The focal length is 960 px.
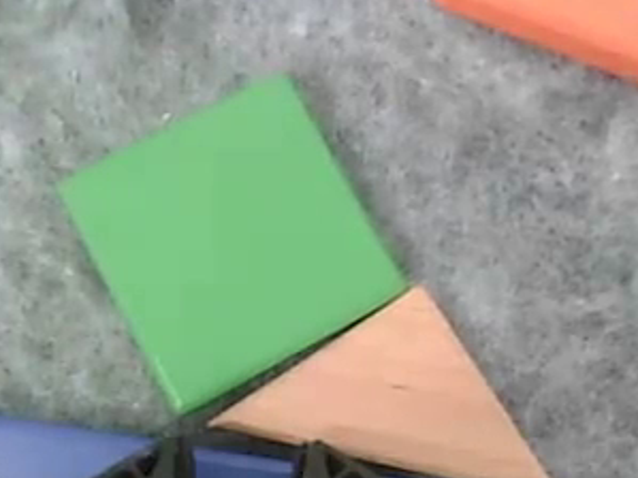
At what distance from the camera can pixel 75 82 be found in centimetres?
14.2

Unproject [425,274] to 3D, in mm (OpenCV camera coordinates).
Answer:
(16, 5, 142)

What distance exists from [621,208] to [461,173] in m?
0.024

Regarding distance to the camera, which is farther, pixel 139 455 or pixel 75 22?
pixel 75 22

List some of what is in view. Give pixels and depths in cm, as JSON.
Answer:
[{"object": "green square", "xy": [231, 235], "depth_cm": 13.1}, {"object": "tan triangle", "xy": [389, 406], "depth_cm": 12.9}]

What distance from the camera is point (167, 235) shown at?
0.429 feet

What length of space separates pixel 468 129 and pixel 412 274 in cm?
2.3

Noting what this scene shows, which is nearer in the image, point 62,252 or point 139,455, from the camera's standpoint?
point 139,455

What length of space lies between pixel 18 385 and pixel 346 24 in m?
0.072

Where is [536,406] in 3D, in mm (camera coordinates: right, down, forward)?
(32, 24, 140)

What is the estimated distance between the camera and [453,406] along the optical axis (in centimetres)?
13.0

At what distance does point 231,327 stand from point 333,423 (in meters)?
0.019

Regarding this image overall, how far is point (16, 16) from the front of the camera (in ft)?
0.467

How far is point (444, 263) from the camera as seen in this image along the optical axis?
0.467 ft

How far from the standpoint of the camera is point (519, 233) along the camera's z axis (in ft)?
0.472

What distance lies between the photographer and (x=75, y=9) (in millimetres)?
143

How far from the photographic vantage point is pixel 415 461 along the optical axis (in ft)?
0.422

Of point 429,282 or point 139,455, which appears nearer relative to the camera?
point 139,455
